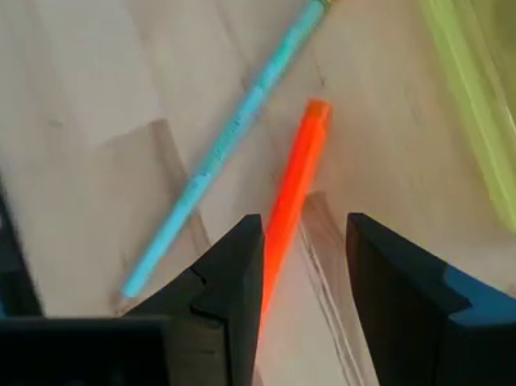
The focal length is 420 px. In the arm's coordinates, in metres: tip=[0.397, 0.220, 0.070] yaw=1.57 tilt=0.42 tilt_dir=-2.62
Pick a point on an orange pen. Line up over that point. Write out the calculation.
Orange pen: at (288, 205)
Spot straight below the gripper: (330, 202)
Gap right in the picture ≈ -0.016 m
Gap up in the picture ≈ 0.000 m
Picture right, in the arm's axes = (cos(yaw), sin(yaw)) = (cos(1.57), sin(1.57)) = (0.001, 1.000)
Picture up, in the arm's axes = (-sin(yaw), cos(yaw)) = (-1.000, 0.001)
Move = gap right · picture right + gap up · picture up = -0.016 · (0.001, 1.000) + 0.000 · (-1.000, 0.001) = (0.000, -0.016) m
New position = tip + move = (0.397, 0.220) + (0.000, -0.016) = (0.397, 0.204) m
Distance to move = √(0.000² + (-0.016)²) = 0.016 m
Lined up already (within 0.02 m)? 0.016 < 0.02, so yes
